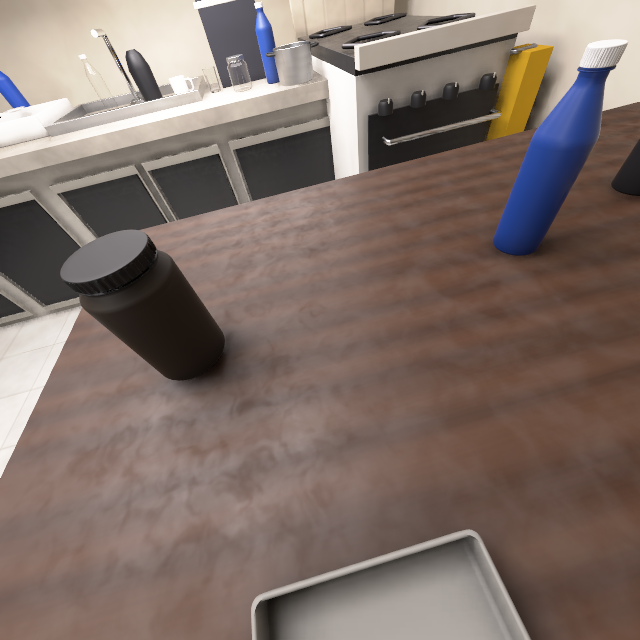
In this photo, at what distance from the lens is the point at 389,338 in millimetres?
376

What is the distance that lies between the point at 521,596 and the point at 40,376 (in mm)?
2273

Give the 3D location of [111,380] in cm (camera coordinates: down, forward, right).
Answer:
(8.8, 40.0, -30.2)

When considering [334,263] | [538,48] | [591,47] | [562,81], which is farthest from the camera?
[562,81]

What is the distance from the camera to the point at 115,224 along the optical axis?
1.619 m

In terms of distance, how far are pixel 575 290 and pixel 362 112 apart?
1049 mm

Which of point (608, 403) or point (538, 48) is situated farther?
point (538, 48)

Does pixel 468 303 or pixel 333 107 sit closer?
pixel 468 303

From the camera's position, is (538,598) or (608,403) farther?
(608,403)

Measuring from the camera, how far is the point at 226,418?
0.337 m

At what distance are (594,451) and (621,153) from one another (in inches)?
27.47

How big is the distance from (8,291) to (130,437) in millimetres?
2326

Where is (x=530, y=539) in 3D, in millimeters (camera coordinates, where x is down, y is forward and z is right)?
(183, 229, 175)

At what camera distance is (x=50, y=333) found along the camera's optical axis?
1.843 metres

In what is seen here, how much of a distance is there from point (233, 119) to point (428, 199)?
1231 mm

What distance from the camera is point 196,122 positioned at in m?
1.318

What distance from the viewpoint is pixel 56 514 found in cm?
29.5

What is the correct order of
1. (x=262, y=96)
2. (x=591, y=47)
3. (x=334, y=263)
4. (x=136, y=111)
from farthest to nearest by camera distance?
1. (x=136, y=111)
2. (x=262, y=96)
3. (x=334, y=263)
4. (x=591, y=47)

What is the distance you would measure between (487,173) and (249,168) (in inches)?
52.53

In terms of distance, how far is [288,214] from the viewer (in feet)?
2.069

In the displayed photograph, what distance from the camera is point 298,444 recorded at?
12.00 inches

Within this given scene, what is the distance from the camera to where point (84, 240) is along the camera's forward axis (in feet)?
5.470

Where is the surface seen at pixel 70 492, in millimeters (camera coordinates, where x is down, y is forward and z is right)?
(193, 308, -279)
